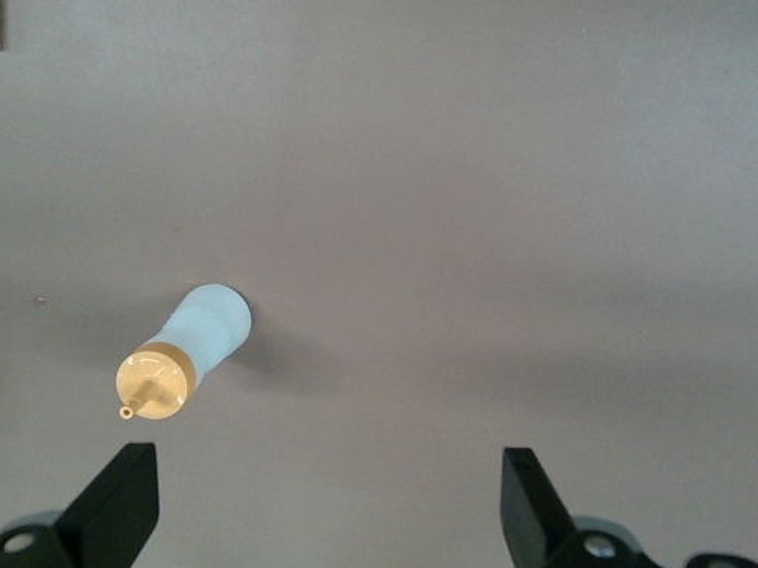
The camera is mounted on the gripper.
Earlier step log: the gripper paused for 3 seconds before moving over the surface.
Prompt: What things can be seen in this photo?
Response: A pale blue squeeze bottle with a yellow-orange nozzle cap and two black gripper fingers are in view over a plain grey surface.

Prompt: lateral offset of the bottle located at [187, 351] from the gripper fingers? Round it.
Response: left by 12 centimeters

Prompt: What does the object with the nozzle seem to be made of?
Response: It seems to be made of plastic.

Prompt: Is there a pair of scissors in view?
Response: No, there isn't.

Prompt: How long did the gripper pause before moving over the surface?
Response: It paused for 3 seconds.

